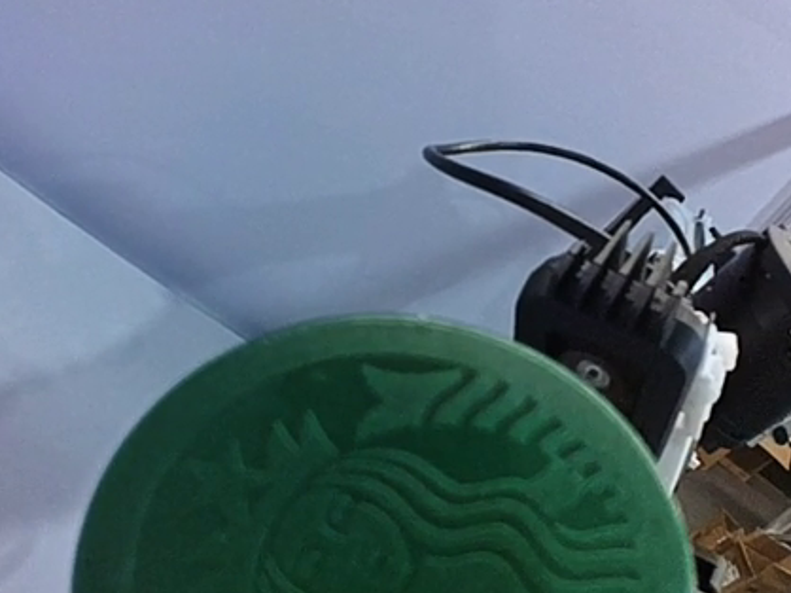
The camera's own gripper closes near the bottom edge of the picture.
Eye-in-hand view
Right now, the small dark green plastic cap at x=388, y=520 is 37 mm from the gripper tips.
